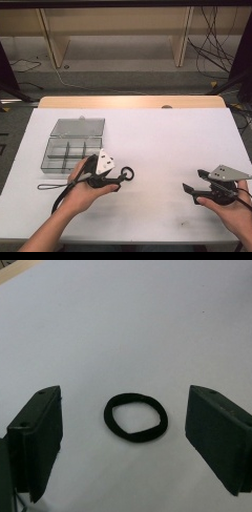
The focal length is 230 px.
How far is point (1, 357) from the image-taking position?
243 mm

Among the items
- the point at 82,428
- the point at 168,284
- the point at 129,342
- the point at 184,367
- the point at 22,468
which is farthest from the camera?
the point at 168,284

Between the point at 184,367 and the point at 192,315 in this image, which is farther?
the point at 192,315

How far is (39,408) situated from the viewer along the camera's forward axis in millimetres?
80

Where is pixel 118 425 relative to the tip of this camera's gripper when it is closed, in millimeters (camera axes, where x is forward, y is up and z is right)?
(73, -25, -6)

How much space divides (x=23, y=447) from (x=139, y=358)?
17.5 cm

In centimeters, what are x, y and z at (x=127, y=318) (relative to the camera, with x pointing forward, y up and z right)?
(26.6, 7.9, 0.1)

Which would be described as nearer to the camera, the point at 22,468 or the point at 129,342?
the point at 22,468

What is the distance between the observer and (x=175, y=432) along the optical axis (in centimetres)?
18.3

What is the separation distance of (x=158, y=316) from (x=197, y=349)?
0.065m

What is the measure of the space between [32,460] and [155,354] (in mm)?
181

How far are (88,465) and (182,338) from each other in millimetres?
157

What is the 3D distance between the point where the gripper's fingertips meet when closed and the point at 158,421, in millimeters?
83

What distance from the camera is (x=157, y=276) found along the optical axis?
31.4 cm

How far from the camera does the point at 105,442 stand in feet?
0.593

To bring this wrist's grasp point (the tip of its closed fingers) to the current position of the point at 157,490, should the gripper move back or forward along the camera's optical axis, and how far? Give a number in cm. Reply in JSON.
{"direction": "forward", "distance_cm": 4.6}

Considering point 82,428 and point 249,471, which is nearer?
point 249,471

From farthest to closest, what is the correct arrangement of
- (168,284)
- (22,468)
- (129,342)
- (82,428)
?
(168,284) > (129,342) > (82,428) > (22,468)

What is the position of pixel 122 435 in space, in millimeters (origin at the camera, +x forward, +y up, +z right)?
(182, -40, -3)

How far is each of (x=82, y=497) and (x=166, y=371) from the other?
5.10 inches

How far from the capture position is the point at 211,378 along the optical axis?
0.211 metres

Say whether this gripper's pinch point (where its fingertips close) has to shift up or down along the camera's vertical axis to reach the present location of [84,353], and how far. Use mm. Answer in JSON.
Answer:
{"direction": "up", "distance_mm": 41}

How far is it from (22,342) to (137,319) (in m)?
0.135

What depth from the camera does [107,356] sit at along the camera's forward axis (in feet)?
0.765

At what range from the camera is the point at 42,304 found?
0.294m

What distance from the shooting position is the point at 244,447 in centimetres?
7.0

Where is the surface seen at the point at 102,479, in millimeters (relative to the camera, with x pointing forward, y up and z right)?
(164, -68, -17)
